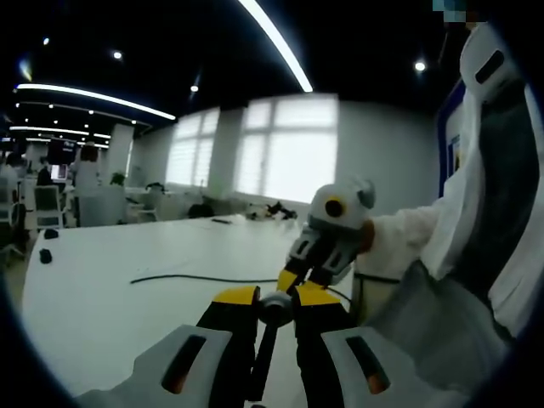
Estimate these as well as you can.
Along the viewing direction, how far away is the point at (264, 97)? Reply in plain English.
Its depth is about 8.6 ft.
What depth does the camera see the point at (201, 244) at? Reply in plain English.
Depth: 2.7 ft.
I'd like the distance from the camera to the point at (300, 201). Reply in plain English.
Somewhere near 8.2 ft.
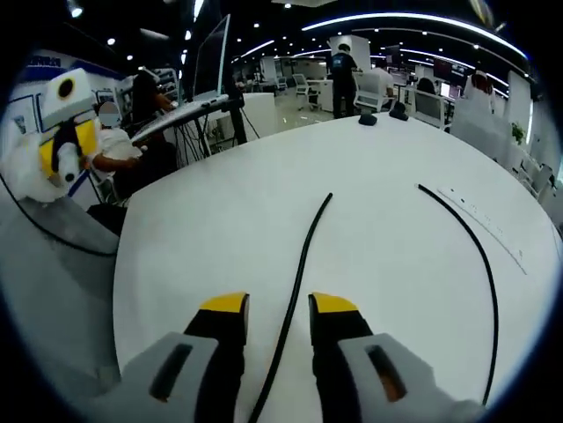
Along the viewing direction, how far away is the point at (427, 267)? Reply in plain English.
Its depth is about 0.5 ft.
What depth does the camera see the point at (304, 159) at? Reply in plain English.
Depth: 1.3 ft.
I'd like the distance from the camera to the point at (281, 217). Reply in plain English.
Somewhere near 0.9 ft.
